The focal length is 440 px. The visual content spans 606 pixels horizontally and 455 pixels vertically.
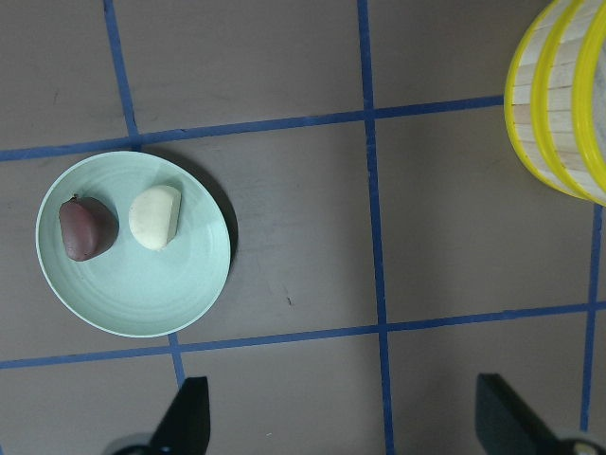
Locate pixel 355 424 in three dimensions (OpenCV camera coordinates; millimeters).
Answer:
(59, 239, 530)

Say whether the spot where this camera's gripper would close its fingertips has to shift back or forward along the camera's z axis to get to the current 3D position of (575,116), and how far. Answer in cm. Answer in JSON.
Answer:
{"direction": "forward", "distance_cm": 17.6}

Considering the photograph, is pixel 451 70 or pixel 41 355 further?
pixel 41 355

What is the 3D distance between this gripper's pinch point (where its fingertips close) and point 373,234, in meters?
0.32

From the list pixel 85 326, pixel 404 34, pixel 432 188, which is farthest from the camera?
pixel 85 326

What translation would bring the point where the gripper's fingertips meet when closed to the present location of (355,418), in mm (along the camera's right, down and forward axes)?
(47, 173, 368)

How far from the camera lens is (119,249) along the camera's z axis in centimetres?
47.1

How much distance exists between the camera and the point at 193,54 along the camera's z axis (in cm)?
42.8

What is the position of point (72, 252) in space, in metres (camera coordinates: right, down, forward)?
(-0.233, 0.026, 0.435)

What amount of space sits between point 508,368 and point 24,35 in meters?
0.63

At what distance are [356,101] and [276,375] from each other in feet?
1.05

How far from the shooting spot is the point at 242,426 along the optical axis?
530 mm

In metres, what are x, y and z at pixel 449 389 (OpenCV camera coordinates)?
(0.169, 0.193, 0.519)

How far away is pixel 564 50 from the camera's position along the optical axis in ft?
1.12

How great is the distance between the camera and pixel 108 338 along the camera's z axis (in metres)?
0.50

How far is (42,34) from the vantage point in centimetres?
42.3

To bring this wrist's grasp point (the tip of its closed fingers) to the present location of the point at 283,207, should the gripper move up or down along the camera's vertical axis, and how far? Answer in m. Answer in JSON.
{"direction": "up", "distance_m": 0.079}

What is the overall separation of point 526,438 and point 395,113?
0.37 metres

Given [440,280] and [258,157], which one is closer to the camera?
[258,157]

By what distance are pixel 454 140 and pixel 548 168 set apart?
0.09 m

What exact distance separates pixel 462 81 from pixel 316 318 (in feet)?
0.96

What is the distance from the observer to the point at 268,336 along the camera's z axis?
50.1cm

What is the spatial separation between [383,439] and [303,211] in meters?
0.30

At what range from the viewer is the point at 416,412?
0.53 meters

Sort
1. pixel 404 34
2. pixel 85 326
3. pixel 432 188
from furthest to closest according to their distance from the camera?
pixel 85 326
pixel 432 188
pixel 404 34

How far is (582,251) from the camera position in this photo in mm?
479

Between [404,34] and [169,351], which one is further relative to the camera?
[169,351]
